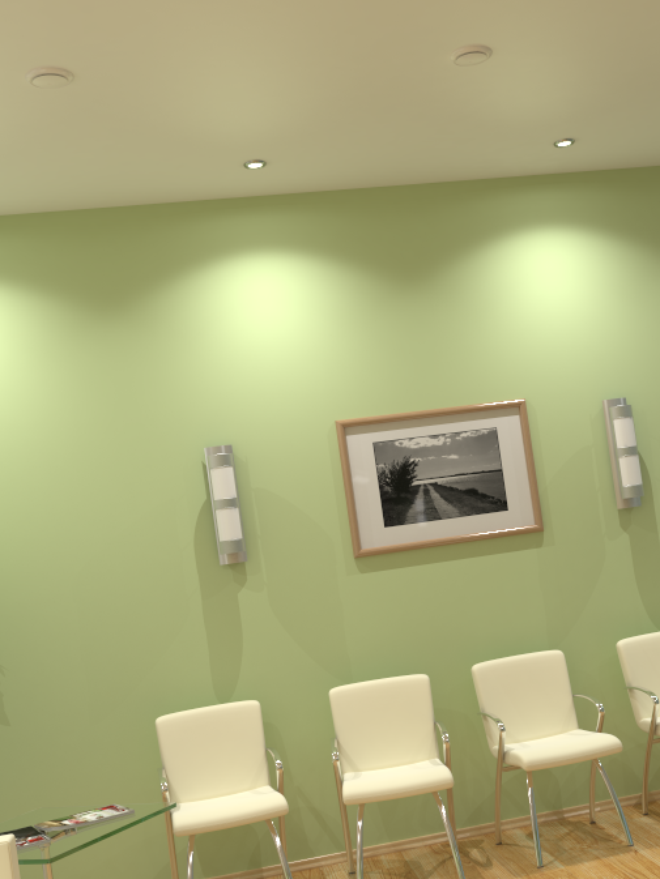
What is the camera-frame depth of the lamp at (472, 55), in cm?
444.9
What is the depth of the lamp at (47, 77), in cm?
412.5
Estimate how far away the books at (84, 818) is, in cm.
459.6
